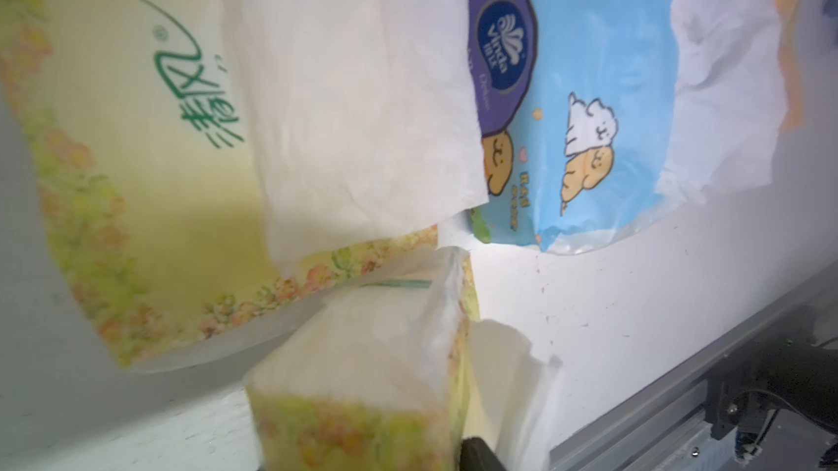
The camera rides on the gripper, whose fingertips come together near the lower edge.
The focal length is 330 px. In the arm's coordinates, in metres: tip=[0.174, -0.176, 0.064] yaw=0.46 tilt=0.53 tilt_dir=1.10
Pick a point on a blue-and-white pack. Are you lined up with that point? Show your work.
Blue-and-white pack: at (571, 42)
Where the gripper would land: (330, 369)
Gap right in the picture ≈ 0.062 m
Gap up in the picture ≈ 0.112 m
Picture right, in the arm's axes = (cos(yaw), sin(yaw)) = (cos(0.46), sin(0.46)) = (0.896, 0.444)
Picture up, in the arm's axes = (-sin(yaw), cos(yaw)) = (-0.444, 0.896)
Move = gap right × picture right + gap up × picture up = 0.062 × (0.896, 0.444) + 0.112 × (-0.444, 0.896) = (0.006, 0.128) m
Target = tip + move = (0.174, -0.176) + (0.006, 0.128) = (0.180, -0.048) m
Length of the move = √(0.006² + 0.128²) = 0.128 m
Lined up (within 0.02 m)? 0.128 ≥ 0.02, so no
